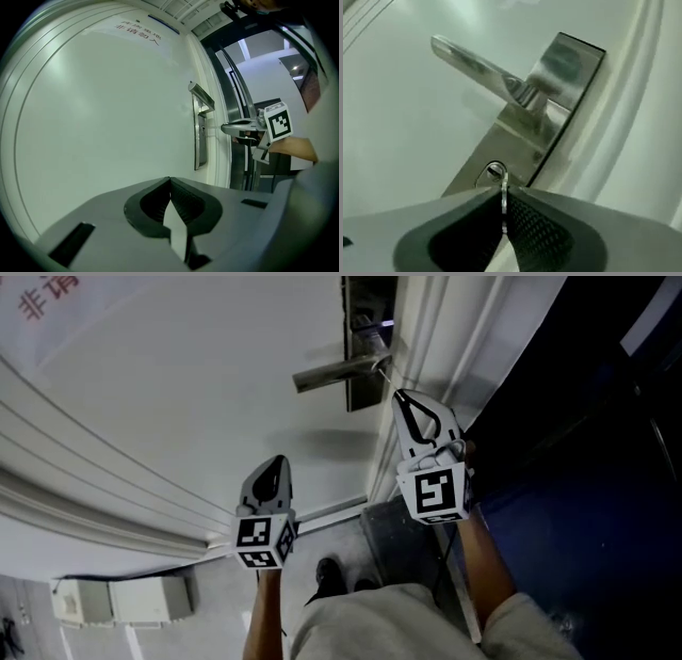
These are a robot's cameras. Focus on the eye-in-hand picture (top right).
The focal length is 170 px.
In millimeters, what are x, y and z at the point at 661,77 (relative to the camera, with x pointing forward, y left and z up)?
(145, -160, 55)

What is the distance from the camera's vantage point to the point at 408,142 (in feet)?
0.695

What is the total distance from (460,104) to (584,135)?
0.152 metres

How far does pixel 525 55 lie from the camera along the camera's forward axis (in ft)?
0.712

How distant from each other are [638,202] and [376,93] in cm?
37.2

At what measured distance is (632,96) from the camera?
155mm

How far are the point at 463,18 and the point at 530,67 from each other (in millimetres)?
160

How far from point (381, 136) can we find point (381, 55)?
172 millimetres

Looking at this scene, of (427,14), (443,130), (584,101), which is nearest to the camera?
(584,101)

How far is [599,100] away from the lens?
0.185m

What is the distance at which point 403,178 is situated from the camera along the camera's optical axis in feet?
0.663

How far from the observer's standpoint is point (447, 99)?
0.218 meters

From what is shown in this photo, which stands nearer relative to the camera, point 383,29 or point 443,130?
point 443,130

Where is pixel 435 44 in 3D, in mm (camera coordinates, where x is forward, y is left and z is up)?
(153, 81, 93)

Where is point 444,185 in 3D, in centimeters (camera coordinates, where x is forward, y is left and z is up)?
(19.4, 7.8, -5.9)

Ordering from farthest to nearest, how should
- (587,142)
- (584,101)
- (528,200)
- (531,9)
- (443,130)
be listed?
(531,9), (443,130), (584,101), (587,142), (528,200)

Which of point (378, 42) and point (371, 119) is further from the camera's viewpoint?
point (378, 42)

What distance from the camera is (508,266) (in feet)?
0.474

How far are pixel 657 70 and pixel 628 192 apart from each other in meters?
0.132

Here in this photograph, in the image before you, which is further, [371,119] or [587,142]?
[371,119]

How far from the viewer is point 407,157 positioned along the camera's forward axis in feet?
0.680

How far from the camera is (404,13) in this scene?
0.933 ft
